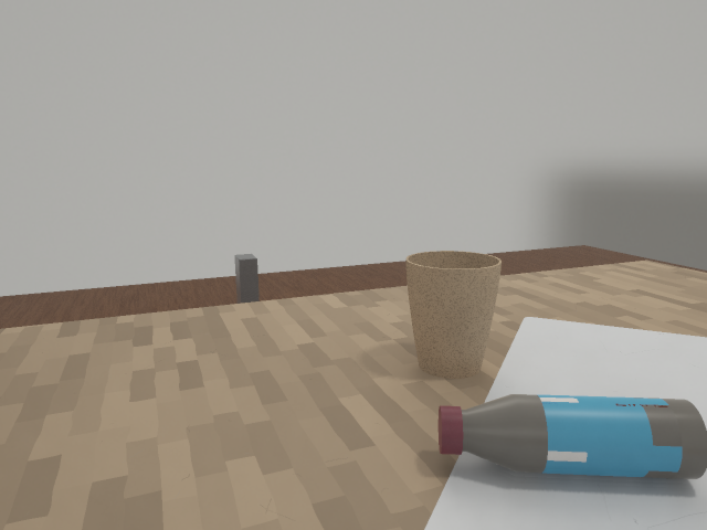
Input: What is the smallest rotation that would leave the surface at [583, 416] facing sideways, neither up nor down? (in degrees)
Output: 55°
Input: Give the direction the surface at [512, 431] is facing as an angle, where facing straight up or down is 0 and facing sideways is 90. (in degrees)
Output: 61°
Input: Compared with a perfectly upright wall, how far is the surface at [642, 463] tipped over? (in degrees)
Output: 11°
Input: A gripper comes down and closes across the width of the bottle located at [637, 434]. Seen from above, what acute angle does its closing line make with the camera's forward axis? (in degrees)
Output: 5°
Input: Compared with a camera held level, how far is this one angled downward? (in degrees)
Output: 12°
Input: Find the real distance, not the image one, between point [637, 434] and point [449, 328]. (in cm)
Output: 17.6 centimetres
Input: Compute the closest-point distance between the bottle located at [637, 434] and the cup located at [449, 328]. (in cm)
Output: 10.7 centimetres
